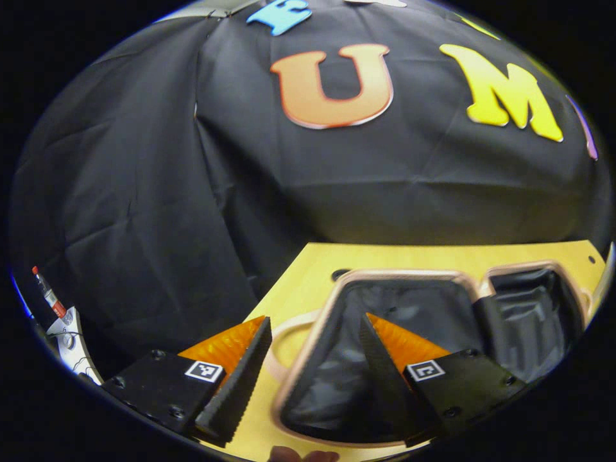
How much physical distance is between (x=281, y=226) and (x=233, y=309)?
1.065 feet

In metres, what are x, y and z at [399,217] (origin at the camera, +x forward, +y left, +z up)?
(0.418, -0.202, 0.034)

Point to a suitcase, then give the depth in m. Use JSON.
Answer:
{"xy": [424, 321], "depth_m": 0.204}

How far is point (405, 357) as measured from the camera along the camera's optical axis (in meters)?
0.075

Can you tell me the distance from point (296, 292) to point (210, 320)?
38.6 centimetres

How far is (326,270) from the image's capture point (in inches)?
15.72

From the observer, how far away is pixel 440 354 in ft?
0.226

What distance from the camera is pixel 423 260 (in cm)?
38.8

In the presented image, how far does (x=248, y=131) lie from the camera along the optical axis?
441 mm

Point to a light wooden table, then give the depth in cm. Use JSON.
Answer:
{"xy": [424, 257], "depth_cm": 39.4}

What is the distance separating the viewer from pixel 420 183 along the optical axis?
1.206 feet

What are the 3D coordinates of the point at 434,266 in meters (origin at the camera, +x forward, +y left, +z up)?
(0.361, -0.264, -0.085)

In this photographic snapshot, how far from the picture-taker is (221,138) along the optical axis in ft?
1.520

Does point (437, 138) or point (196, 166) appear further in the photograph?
point (196, 166)

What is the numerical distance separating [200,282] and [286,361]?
0.403m

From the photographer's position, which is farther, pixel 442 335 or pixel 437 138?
pixel 437 138

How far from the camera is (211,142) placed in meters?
0.468

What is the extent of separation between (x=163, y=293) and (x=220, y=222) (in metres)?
0.294
